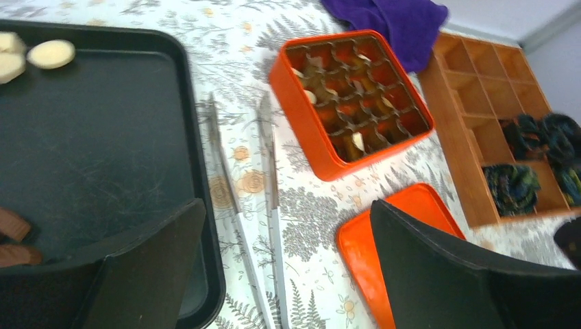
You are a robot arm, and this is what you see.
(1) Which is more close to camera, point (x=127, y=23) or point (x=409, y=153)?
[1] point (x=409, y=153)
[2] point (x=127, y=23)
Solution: [2]
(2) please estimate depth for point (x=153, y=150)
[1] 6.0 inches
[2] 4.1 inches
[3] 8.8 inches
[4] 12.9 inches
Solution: [4]
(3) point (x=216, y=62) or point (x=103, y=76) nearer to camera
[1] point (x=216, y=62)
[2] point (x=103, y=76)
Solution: [2]
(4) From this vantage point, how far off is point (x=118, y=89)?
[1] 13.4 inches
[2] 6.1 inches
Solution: [1]
